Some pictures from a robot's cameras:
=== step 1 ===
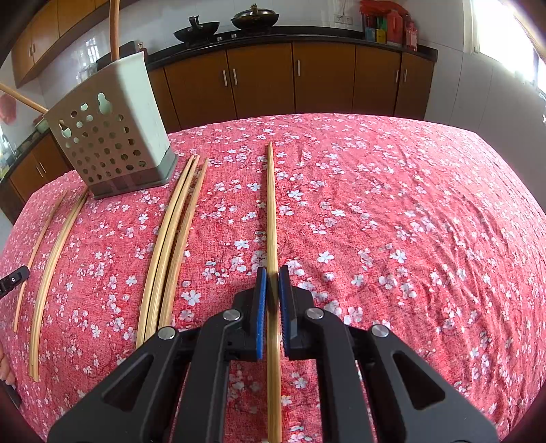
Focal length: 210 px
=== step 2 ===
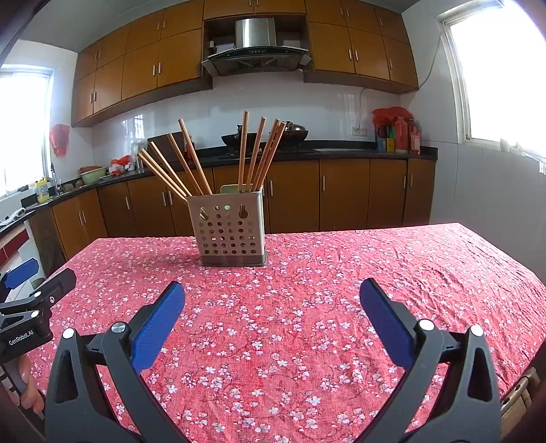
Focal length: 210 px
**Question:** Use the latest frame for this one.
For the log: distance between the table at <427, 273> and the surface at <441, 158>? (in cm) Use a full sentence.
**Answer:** The segment joining the table at <427, 273> and the surface at <441, 158> has a length of 172.9 centimetres.

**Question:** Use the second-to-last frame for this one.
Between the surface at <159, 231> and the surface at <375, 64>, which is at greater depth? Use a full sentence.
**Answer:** Of the pair the surface at <159, 231> and the surface at <375, 64>, the one farther out is the surface at <375, 64>.

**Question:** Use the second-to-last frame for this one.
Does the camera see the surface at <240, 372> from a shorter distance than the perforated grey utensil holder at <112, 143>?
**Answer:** yes

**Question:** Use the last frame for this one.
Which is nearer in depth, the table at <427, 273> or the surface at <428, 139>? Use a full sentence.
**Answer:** Measured from the camera, the closer of the table at <427, 273> and the surface at <428, 139> is the table at <427, 273>.

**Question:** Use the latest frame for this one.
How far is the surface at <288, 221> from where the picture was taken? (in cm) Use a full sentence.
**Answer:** The range from the camera to the surface at <288, 221> is 157.0 centimetres.

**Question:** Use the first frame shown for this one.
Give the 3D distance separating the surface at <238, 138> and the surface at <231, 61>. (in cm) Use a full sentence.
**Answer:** The distance from the surface at <238, 138> to the surface at <231, 61> is 105.9 centimetres.

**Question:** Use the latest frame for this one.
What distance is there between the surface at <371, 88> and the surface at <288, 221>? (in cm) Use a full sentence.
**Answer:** In the real scene, the surface at <371, 88> and the surface at <288, 221> are separated by 166.2 centimetres, point to point.

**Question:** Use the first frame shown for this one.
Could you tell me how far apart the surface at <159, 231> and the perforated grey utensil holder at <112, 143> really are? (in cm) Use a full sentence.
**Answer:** The surface at <159, 231> and the perforated grey utensil holder at <112, 143> sit about 10.9 centimetres from each other.

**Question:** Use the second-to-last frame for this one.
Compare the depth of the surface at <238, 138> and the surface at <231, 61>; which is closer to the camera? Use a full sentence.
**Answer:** Weighing the surface at <238, 138> against the surface at <231, 61> for camera distance, the nearer is the surface at <238, 138>.

